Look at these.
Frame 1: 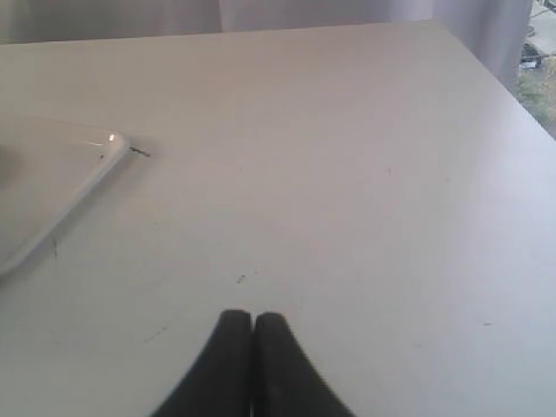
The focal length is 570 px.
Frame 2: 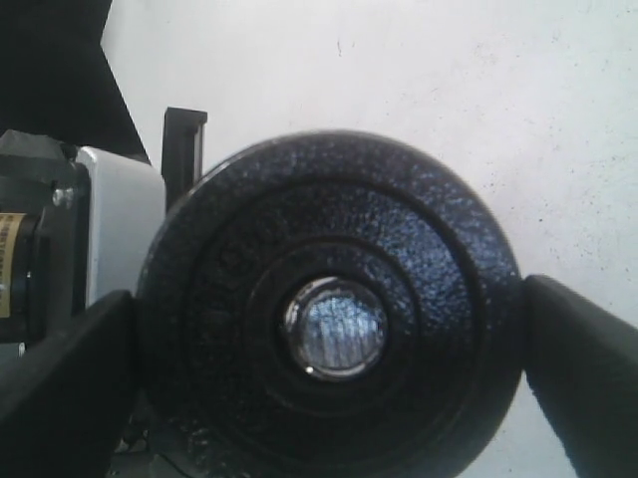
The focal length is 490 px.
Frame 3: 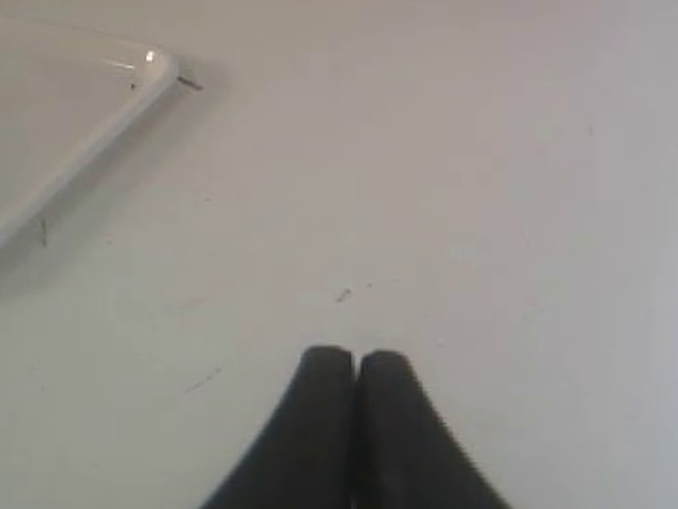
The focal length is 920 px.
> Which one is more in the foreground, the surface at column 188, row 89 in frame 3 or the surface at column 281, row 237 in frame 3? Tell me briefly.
That's the surface at column 281, row 237 in frame 3.
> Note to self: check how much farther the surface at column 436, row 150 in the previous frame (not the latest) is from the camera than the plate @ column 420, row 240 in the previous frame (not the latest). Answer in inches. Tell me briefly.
Roughly 8.6in farther from the camera.
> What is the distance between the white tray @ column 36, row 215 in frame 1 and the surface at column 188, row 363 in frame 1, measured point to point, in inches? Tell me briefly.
roughly 7.2in
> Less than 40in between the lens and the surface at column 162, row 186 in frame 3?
yes
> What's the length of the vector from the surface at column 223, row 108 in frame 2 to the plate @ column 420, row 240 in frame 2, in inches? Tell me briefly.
It's about 18.2in.
